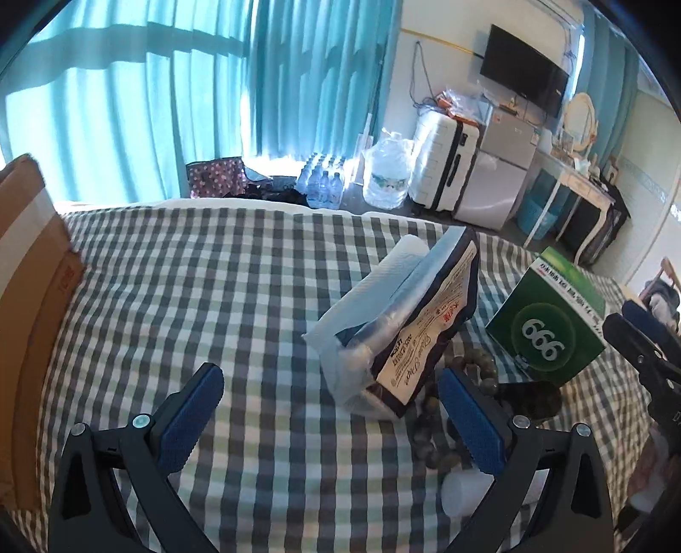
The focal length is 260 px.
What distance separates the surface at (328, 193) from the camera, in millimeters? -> around 1331mm
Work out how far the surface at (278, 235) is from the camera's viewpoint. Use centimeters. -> around 22.9cm
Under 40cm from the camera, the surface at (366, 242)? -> yes
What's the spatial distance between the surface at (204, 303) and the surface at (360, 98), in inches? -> around 68.9in
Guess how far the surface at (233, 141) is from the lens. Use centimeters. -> around 140.4cm
